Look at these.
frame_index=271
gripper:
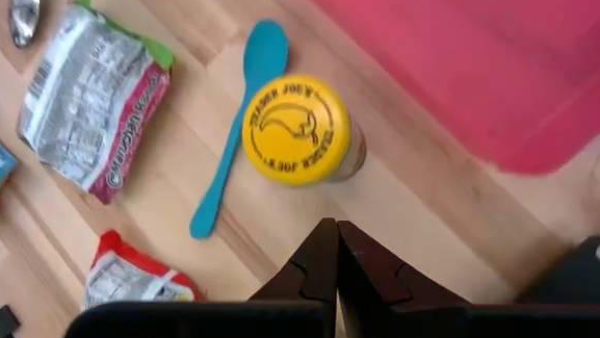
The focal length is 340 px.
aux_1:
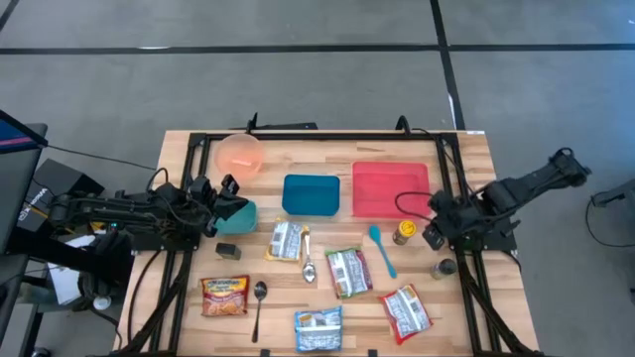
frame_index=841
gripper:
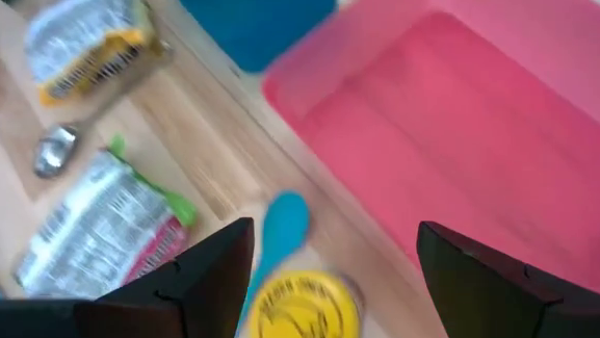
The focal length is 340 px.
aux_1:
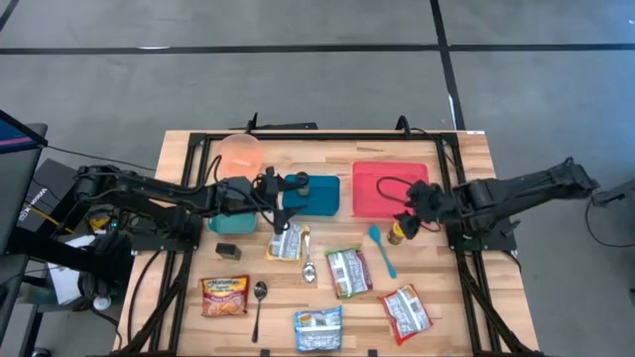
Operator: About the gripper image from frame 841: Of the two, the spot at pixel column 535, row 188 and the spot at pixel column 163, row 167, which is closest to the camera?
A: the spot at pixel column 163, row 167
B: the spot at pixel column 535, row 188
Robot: B
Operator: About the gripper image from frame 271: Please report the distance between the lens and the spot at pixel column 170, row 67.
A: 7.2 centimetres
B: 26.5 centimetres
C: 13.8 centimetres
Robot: B
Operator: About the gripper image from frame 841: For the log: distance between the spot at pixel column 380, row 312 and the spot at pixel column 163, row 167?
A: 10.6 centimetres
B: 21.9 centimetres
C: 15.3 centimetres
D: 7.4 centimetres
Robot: B
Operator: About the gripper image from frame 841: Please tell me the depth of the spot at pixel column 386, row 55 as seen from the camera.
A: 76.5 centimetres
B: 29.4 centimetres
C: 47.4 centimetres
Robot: B
